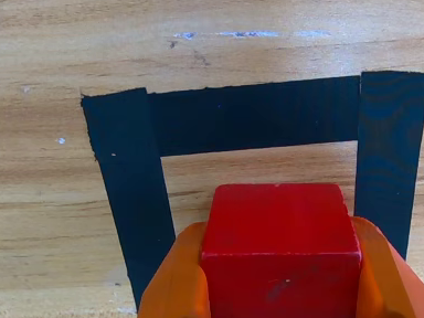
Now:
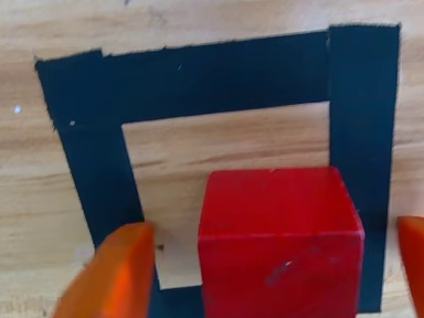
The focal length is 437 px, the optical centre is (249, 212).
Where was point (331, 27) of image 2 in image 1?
[364, 72]
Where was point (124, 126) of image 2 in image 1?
[162, 158]
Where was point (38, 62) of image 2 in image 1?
[84, 98]
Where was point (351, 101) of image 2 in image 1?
[379, 140]
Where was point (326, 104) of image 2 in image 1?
[354, 143]
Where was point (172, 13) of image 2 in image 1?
[215, 57]
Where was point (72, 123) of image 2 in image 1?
[113, 154]
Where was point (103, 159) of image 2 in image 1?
[140, 188]
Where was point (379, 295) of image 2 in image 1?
hidden
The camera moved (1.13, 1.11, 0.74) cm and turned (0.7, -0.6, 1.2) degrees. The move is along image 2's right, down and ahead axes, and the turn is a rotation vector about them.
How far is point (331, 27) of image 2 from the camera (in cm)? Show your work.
Same point in image 1: (364, 72)
Lens distortion: small
With the camera's turn undone = (364, 72) rotated by (-0.7, 0.6, -1.2) degrees = (366, 75)
Parallax in y = 75 − 27 = 48 px
Pixels from centre = 75 − 212 = -137 px
Depth = (focal length × move down − pixels from centre × move ahead) / parallax = (437 × 1.11 − (-137) × 0.74) / 48 = (485.07 − (-101.38)) / 48 = 586.45 / 48 = 12.2 cm
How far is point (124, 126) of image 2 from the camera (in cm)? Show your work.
Same point in image 1: (162, 158)
Lens distortion: small
With the camera's turn undone = (162, 158) rotated by (-0.7, 0.6, -1.2) degrees = (166, 165)
Parallax in x = 166 − 124 = 42 px
Pixels from centre = 166 − 249 = -83 px
Depth = (focal length × move right − pixels from centre × move ahead) / parallax = (437 × 1.13 − (-83) × 0.74) / 42 = (493.81 − (-61.42)) / 42 = 555.23 / 42 = 13.2 cm
